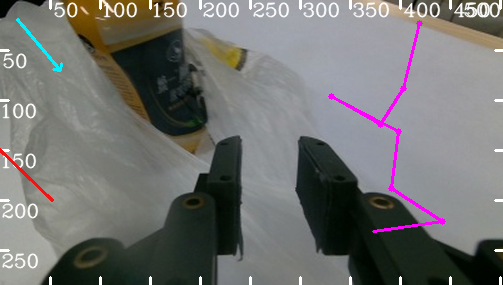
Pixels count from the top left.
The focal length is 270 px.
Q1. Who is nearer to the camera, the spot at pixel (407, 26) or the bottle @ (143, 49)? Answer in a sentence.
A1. Comparing the spot at pixel (407, 26) with the bottle @ (143, 49), the nearer to the camera is the bottle @ (143, 49).

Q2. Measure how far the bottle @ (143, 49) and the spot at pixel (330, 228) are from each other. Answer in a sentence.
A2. The actual distance between the bottle @ (143, 49) and the spot at pixel (330, 228) is close to 12.5 centimetres.

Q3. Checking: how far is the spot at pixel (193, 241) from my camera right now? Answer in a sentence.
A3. In camera coordinates, the spot at pixel (193, 241) has a depth of 5.9 centimetres.

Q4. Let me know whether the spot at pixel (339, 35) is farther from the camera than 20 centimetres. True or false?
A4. true

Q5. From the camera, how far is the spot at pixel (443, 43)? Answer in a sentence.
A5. Looking through the camera, the spot at pixel (443, 43) is about 30.4 centimetres away.

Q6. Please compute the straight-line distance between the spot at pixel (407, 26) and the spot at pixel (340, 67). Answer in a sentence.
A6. Measured in 3D, the distance from the spot at pixel (407, 26) to the spot at pixel (340, 67) is 11.7 centimetres.

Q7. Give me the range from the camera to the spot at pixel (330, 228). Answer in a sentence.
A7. In this image, the depth of the spot at pixel (330, 228) is roughly 7.8 centimetres.

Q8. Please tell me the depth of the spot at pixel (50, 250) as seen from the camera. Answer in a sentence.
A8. The scene depth at the spot at pixel (50, 250) is 18.6 centimetres.

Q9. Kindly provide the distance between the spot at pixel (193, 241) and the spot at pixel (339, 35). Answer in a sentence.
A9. The distance from the spot at pixel (193, 241) to the spot at pixel (339, 35) is 33.1 centimetres.

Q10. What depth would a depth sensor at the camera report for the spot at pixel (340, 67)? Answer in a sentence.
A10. The z-distance from the camera to the spot at pixel (340, 67) is 29.1 centimetres.

